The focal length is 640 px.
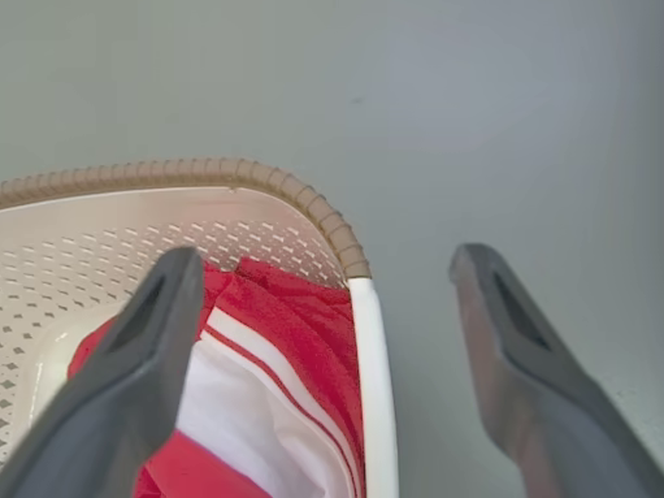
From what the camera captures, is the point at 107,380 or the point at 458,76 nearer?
the point at 107,380

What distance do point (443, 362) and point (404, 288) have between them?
0.046m

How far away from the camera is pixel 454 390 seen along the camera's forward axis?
13.53 inches

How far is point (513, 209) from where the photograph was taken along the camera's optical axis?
362 mm

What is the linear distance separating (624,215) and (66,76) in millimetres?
396

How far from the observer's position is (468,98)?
386 mm

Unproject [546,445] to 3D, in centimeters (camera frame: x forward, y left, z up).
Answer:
(7.6, -2.5, -2.3)

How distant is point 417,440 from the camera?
34.1 cm

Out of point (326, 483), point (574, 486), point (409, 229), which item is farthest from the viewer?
point (409, 229)

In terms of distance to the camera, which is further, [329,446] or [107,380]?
[329,446]

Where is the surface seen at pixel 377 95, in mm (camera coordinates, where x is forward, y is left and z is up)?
(402, -29, 97)

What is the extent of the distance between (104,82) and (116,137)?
0.049 m

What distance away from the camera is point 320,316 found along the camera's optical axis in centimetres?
31.2

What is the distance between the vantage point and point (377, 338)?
21.0cm

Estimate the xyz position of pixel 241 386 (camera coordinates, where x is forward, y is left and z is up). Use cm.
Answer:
(29.6, 4.1, -6.3)

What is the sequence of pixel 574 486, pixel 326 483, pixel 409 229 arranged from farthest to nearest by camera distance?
pixel 409 229
pixel 326 483
pixel 574 486

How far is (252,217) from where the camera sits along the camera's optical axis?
0.282 m

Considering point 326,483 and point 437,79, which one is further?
point 437,79

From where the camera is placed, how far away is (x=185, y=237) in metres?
0.312

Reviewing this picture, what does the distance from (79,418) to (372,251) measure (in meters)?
0.307

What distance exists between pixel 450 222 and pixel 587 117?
98 millimetres

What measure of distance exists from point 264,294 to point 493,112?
0.579ft

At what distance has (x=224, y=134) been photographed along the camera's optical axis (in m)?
0.424
